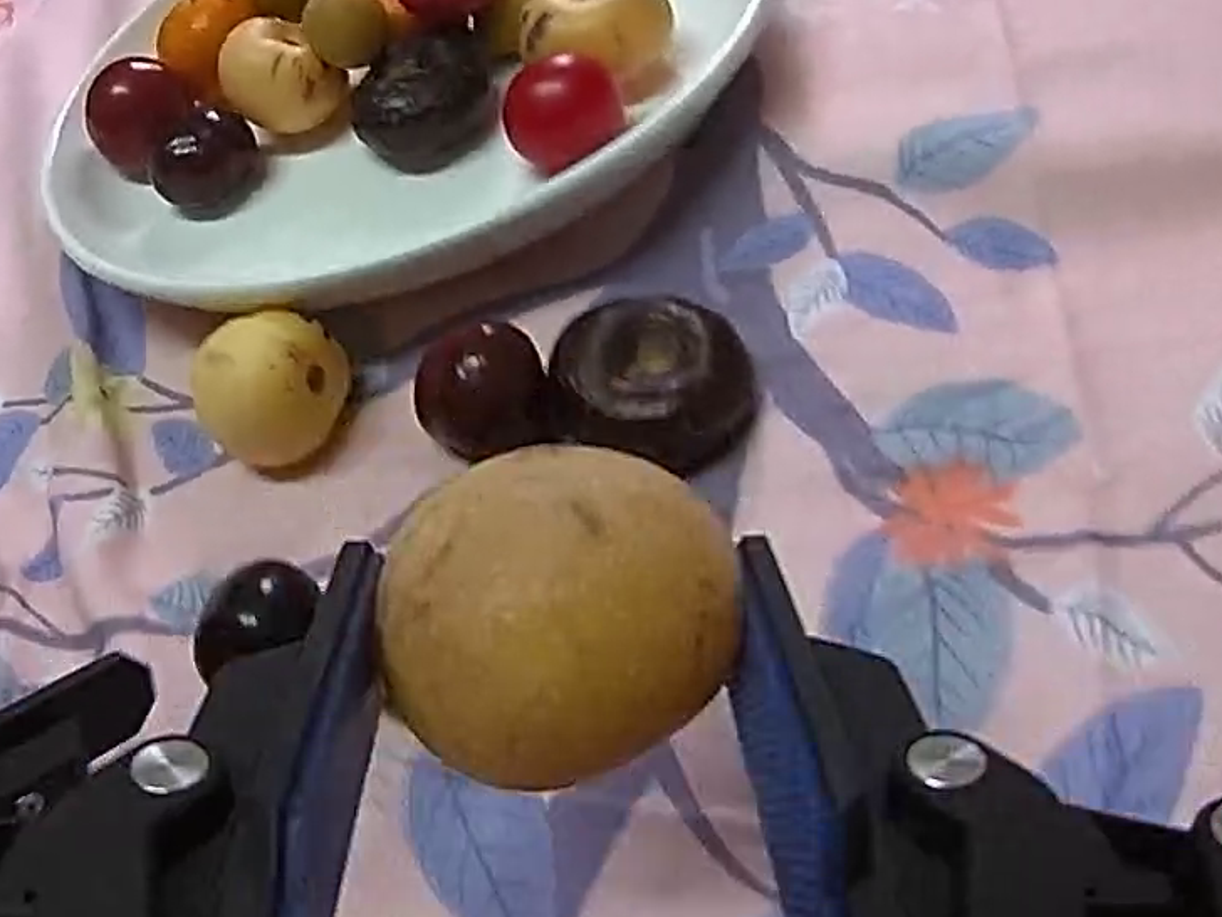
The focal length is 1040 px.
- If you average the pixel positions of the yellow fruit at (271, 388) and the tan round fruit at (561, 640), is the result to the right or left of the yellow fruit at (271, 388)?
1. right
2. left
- 1
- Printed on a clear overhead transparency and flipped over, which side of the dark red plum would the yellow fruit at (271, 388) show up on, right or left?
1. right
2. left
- 1
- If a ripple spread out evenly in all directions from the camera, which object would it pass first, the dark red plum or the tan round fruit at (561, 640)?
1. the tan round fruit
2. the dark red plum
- 1
